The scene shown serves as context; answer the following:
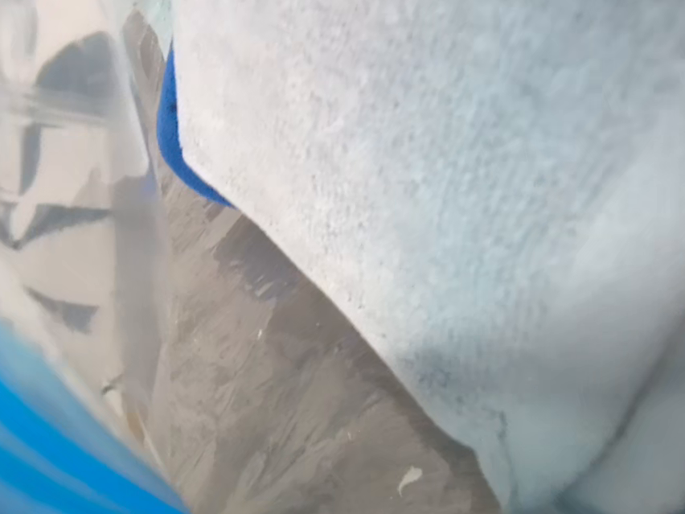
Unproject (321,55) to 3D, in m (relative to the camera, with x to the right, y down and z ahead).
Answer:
(-0.005, -0.036, 0.108)

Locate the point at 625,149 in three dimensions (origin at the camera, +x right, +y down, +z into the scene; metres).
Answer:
(0.035, -0.012, 0.072)

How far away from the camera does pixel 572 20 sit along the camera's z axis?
0.240ft

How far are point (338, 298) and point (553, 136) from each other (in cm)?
5.9

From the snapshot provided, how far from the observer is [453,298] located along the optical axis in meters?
0.099

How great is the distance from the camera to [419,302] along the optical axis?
105 mm

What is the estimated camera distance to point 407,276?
10.6cm

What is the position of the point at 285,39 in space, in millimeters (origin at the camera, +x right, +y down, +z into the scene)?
(-13, -42, 116)

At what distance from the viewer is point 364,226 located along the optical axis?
0.111 meters

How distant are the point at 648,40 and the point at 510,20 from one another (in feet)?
0.056

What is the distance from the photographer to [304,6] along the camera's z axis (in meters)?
0.109

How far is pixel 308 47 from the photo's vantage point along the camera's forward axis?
4.35 inches

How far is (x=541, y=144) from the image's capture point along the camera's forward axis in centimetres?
7.9

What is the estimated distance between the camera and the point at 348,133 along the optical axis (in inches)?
4.27

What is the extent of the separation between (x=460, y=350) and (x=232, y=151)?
79mm
